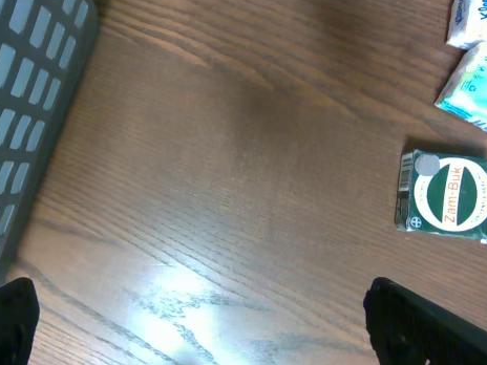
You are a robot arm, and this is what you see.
How far is the green round-label Zam-Buk box seen at 448,183 beyond where the jaws currently end, along the gripper axis, in m?
Answer: 0.159
sideways and vertical correction to aim the gripper at the teal packet seen at 485,94, in m? Count right and up as positive.
Answer: +0.217, +0.017
How far left/right must the TCP travel to sit in line with the green round-label Zam-Buk box seen at 448,183, in m? Count right as positive.
Answer: +0.191
Along the gripper's forward direction, how far do the fingertips have left to the teal packet seen at 485,94, in m?
Answer: 0.185
